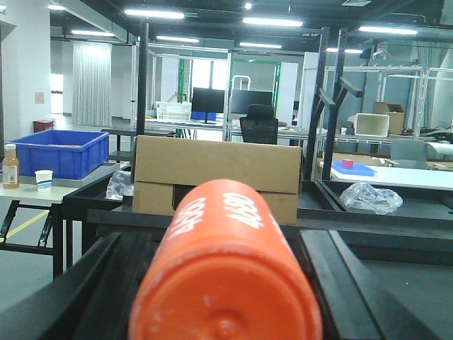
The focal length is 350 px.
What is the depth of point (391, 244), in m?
0.944
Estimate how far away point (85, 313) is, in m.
0.075
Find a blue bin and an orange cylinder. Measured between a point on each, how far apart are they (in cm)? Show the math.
Blue bin: pixel (61, 152), depth ≈ 148.3 cm
Orange cylinder: pixel (227, 268), depth ≈ 7.7 cm
Gap across the image ≈ 66.2 cm
Depth gap = 148.3 - 7.7 = 140.6 cm
Total distance = √(gap across the image² + depth gap²) = √(66.2² + 140.6²) = 155.4 cm
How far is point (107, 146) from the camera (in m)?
1.881
